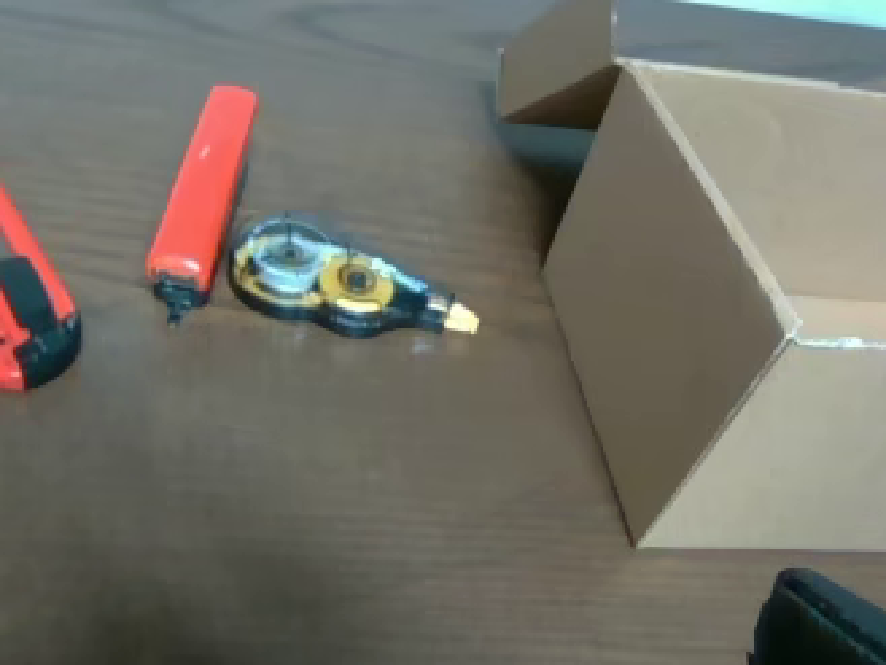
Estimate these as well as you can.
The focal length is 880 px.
- L/R offset to the red marker located at (187, 251) from the tips? A rough figure will do.
- Approximately 5 cm to the left.
- Check whether the red box cutter located at (25, 308) sits less than 10 cm away from the jaw tips. True or false?
- False
- Does the TCP fall short of the red marker located at (187, 251) after 9 cm along its heading? True or false?
- True
